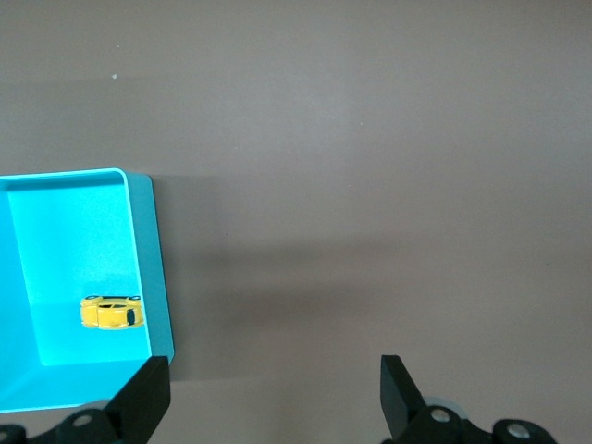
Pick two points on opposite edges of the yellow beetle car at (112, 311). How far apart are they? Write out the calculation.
Real size ≈ 5.0 cm
Edges: (112, 296), (112, 328)
Size in the image = 328 - 296 = 32 px
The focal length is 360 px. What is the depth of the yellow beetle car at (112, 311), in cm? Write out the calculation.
Distance from the camera = focal length * real size / size in the image = 360 * 5.0 / 32 = 56.2 cm
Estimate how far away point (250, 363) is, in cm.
59.3
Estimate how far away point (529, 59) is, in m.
0.520
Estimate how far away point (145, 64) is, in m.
0.516
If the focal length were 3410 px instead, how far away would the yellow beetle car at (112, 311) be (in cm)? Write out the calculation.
Distance from the camera = focal length * real size / size in the image = 3410 * 5.0 / 32 = 532.8 cm
